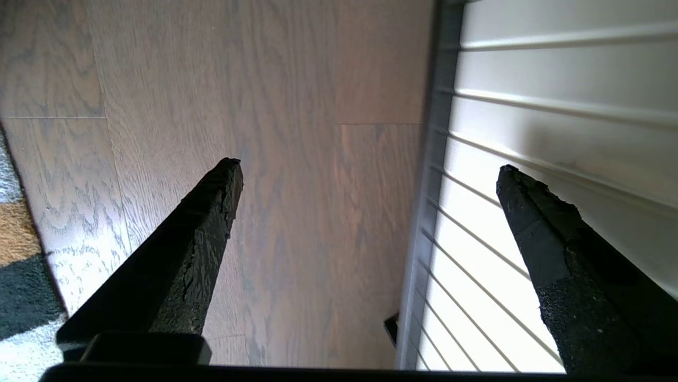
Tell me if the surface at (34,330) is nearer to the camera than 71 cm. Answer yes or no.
Yes.
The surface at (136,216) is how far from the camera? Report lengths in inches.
About 16.5 in.
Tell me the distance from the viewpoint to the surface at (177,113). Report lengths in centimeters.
Estimated at 39.3 cm.
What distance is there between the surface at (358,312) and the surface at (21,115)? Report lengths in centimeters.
Around 50.9 cm, point to point.
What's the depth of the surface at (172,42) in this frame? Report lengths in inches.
Looks like 14.5 in.
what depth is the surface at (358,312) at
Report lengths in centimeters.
That's 56.8 cm.
